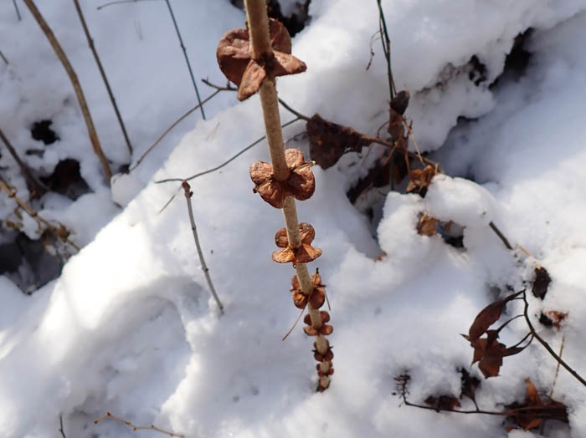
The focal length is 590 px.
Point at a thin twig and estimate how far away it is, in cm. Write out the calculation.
Location: (225, 161)
Opposite edges: (155, 183), (299, 119)
Apparent size = √((299 - 155)² + (183 - 119)²) = 158 px
Physical size ≈ 12.7 cm
Depth = focal length · physical size / apparent size = 590 · 12.7 / 158 = 47.4 cm
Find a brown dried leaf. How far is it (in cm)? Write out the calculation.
Location: (331, 140)
Opposite edges: (308, 136), (369, 144)
Apparent size = √((369 - 308)² + (144 - 136)²) = 62 px
Physical size ≈ 5.0 cm
Depth = focal length · physical size / apparent size = 590 · 5.0 / 62 = 47.6 cm
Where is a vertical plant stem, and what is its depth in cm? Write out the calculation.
Location: (198, 246)
Opposite edges: (183, 182), (220, 313)
Apparent size = √((220 - 183)² + (313 - 182)²) = 136 px
Physical size ≈ 9.4 cm
Depth = focal length · physical size / apparent size = 590 · 9.4 / 136 = 40.8 cm
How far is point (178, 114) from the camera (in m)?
0.597
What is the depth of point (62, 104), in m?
0.615
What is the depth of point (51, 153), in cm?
60.1
